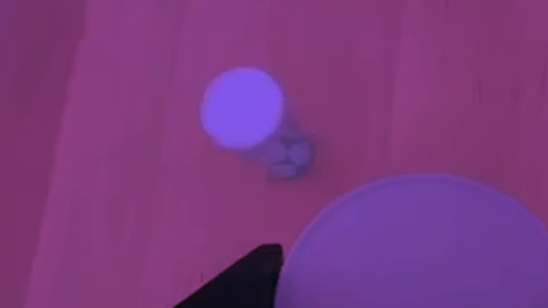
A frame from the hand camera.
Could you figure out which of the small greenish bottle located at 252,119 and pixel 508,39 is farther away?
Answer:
pixel 508,39
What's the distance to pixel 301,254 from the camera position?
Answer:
0.094 m
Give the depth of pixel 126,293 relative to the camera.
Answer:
0.260 m
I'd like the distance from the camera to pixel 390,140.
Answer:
0.248 m
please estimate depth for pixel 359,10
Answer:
0.264 m
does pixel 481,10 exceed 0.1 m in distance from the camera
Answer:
yes
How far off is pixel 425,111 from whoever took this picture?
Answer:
0.247 m
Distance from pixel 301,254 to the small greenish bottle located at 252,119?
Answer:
0.109 m
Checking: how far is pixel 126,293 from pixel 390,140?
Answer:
0.122 m
